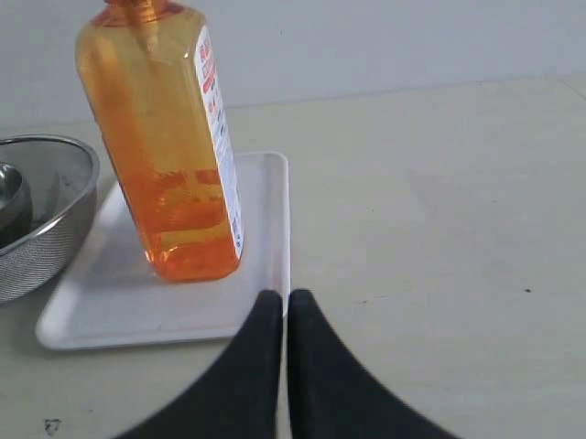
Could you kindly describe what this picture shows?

A bottle of orange liquid stands on a white tray on a pale tabletop, with a metal mesh bowl at the left and a dark gripper reaching in from the bottom.

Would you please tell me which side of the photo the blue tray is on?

The tray is white, on the left.

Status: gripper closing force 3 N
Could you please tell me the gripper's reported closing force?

It is 3 N.

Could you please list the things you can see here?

I can see an orange bottle, a white tray, a metal mesh bowl, a pale tabletop and a dark gripper.

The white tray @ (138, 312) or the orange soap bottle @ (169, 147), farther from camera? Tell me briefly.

The white tray is the more distant one.

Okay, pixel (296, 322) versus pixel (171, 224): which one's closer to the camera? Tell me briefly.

The closer one is pixel (296, 322).

